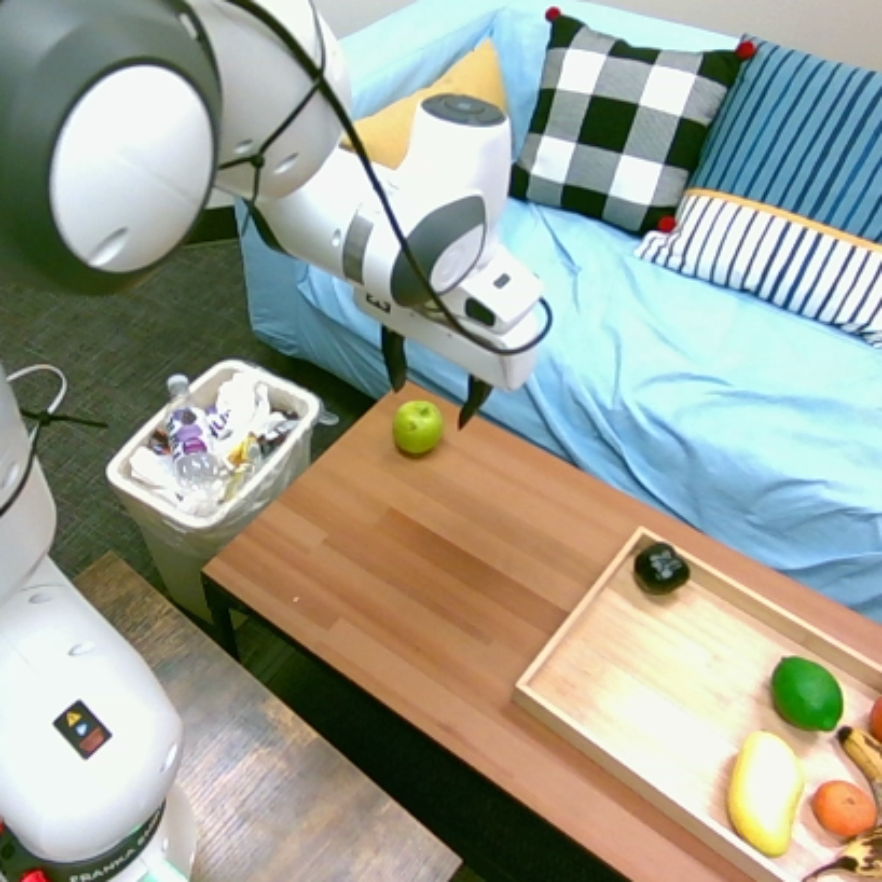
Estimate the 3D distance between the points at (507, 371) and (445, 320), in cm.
8.0
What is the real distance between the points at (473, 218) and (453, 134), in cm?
6.5
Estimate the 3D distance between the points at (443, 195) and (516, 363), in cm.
19.3
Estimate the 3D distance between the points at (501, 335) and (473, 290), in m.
0.048
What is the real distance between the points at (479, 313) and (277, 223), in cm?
19.7
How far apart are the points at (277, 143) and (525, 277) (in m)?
0.385
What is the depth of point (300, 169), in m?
0.473
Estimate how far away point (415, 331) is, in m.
0.856
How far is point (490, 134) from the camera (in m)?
0.663
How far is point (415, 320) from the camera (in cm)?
84.7
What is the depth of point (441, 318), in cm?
82.2
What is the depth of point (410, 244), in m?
0.638
